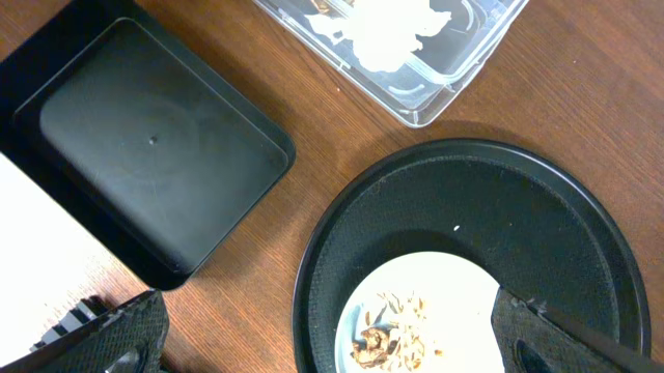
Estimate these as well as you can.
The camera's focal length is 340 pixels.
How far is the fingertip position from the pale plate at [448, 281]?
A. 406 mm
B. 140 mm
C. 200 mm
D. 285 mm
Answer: D
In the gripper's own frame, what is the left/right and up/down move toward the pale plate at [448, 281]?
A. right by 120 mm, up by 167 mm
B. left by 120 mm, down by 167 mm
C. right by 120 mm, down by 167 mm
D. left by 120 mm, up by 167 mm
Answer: C
